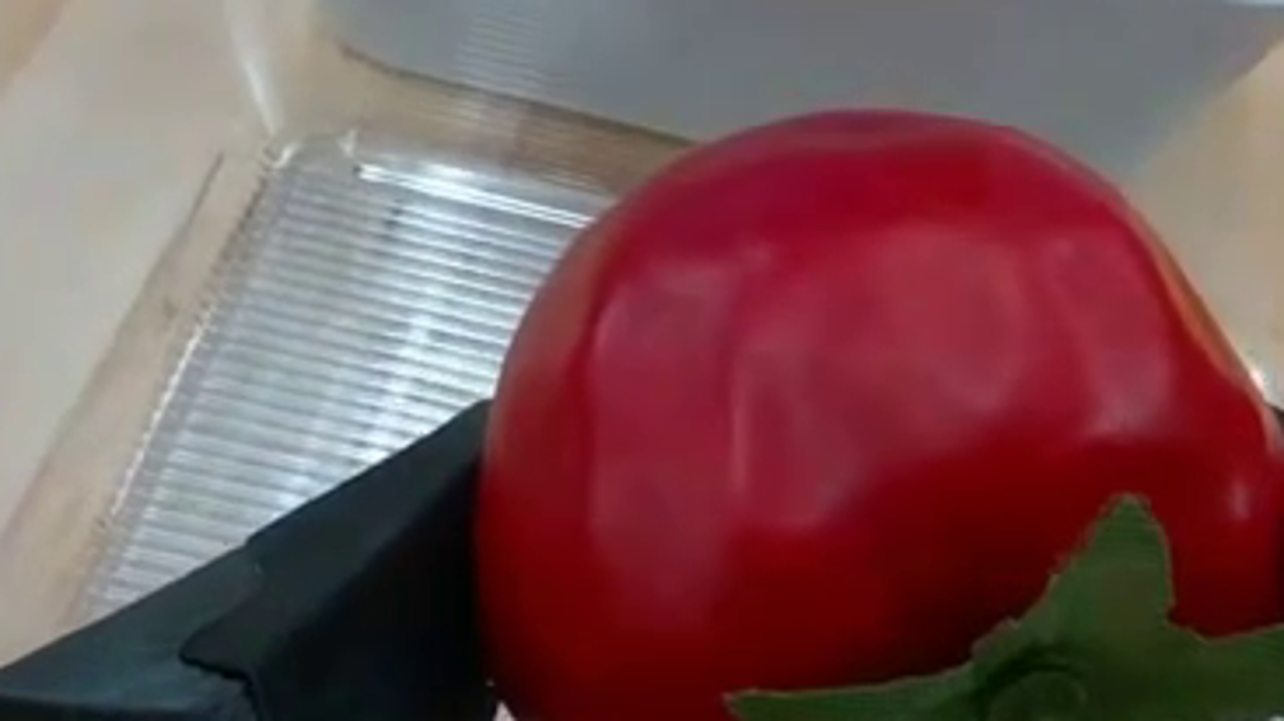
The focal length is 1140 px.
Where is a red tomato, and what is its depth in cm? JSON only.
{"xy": [872, 351], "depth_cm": 7.3}
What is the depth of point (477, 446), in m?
0.10
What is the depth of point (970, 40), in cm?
19.1
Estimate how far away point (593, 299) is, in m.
0.08
